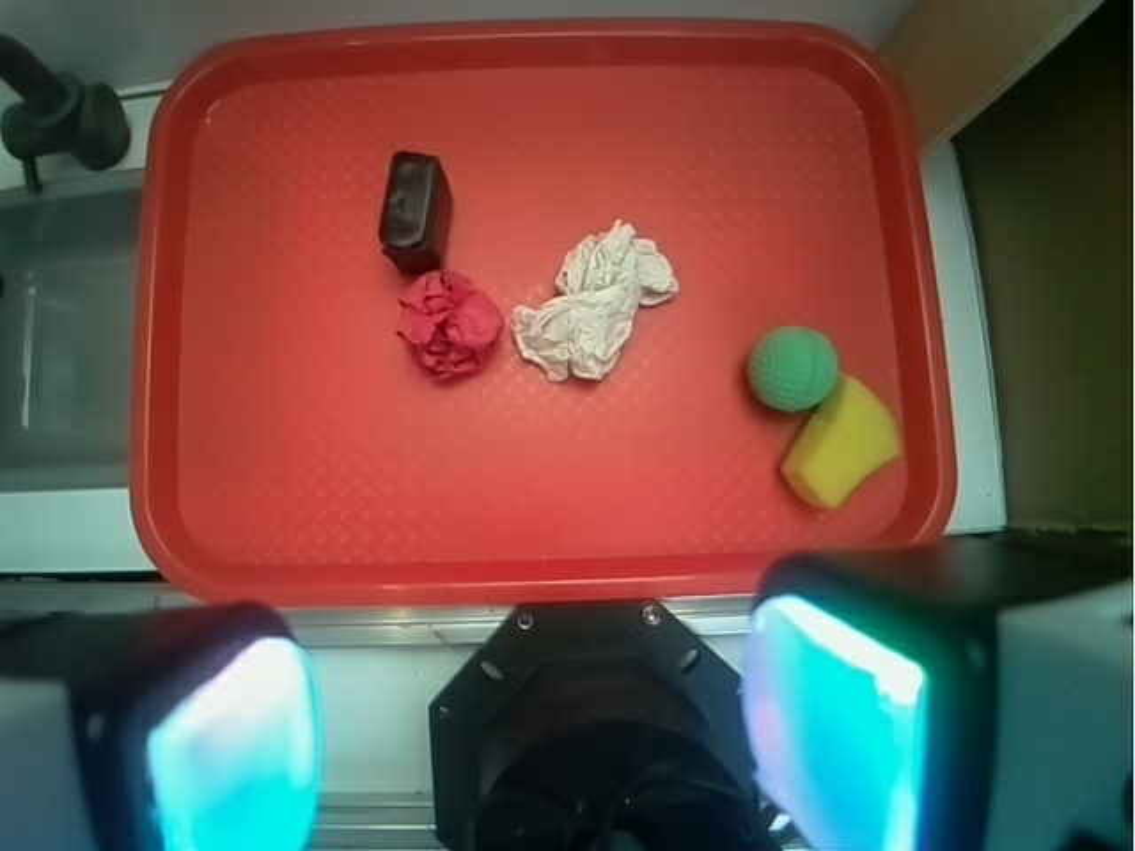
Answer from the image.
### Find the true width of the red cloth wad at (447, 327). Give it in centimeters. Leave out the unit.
5.2

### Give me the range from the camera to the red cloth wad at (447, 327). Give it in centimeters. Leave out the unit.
28.3

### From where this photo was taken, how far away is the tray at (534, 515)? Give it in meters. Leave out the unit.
0.295

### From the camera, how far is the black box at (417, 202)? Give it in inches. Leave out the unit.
10.8

